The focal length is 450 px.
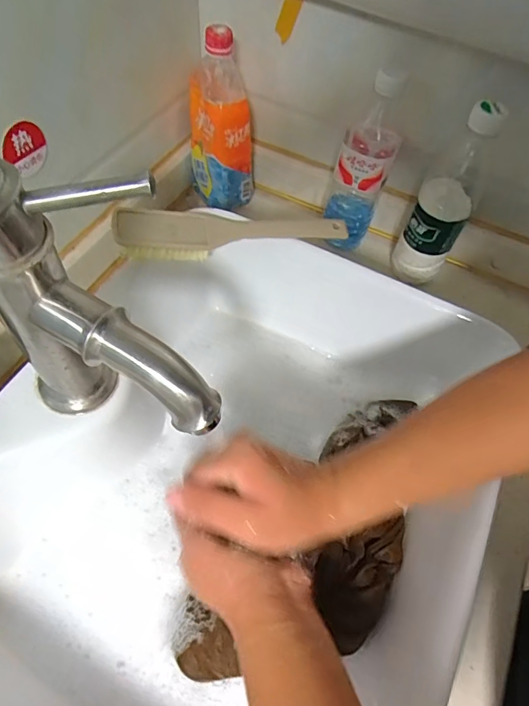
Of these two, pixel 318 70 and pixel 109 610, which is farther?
pixel 318 70

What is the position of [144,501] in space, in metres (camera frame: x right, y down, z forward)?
(-0.108, 0.134, 0.402)

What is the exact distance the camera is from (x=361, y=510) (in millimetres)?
280

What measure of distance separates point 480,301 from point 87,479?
53.2 centimetres

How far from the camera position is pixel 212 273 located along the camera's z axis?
1.631 feet

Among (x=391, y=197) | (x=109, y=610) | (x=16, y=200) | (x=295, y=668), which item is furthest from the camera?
(x=391, y=197)

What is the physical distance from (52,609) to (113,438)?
142 millimetres

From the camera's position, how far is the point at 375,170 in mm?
514

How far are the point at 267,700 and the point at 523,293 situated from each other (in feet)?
1.931

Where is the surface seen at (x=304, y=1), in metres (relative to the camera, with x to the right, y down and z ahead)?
(0.041, -0.366, 0.462)

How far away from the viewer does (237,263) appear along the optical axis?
0.484 meters

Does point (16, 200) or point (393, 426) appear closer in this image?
point (16, 200)

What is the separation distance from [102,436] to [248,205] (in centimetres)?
39.2

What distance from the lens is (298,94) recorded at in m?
0.557

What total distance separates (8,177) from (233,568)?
24.1 cm

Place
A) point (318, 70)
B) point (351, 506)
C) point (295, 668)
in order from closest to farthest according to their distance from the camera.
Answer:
point (295, 668) < point (351, 506) < point (318, 70)

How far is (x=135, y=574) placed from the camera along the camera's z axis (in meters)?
0.373

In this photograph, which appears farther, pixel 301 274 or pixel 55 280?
pixel 301 274

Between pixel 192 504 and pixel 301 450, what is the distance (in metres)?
0.189

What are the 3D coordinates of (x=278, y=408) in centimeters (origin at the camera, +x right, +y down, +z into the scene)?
(1.5, 5.7, 45.6)

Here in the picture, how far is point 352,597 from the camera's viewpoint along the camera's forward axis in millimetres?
321

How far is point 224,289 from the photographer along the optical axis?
1.654ft

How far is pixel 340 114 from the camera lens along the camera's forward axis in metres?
0.548
